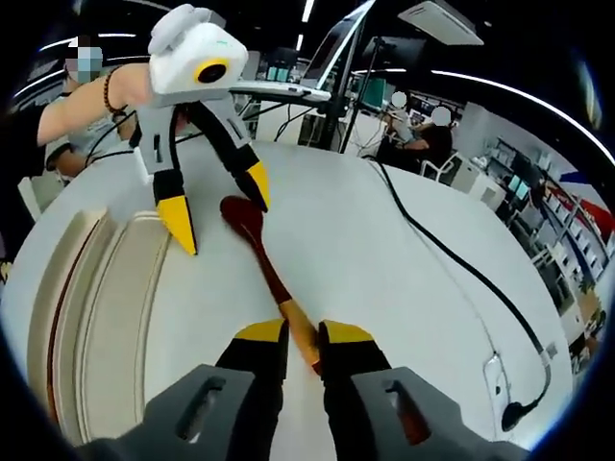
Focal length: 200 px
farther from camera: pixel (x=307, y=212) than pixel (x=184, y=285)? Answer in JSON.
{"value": true}
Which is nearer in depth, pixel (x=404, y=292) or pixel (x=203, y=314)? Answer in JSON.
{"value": "pixel (x=203, y=314)"}
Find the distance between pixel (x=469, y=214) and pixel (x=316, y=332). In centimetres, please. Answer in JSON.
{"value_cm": 49.0}
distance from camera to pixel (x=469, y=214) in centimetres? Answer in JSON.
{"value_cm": 37.9}
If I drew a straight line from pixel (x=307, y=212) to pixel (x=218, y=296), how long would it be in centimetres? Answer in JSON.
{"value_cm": 13.2}
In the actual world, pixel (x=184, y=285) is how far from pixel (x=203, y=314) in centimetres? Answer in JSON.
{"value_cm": 2.7}
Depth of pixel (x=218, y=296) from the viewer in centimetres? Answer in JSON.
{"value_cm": 12.6}
